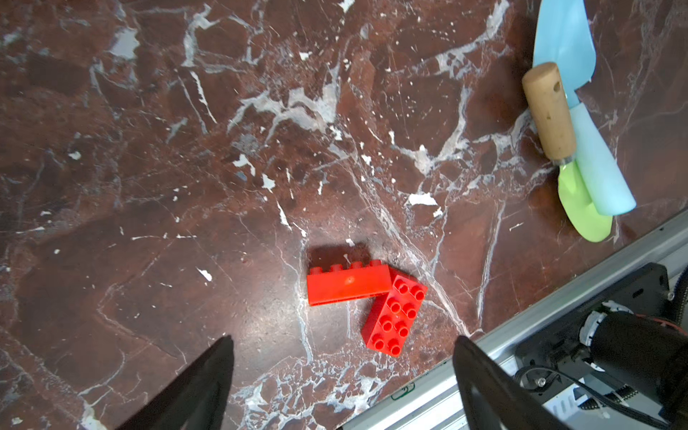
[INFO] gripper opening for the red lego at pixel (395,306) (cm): 3.6
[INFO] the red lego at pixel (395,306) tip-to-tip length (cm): 6.2
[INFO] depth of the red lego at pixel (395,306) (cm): 20.2
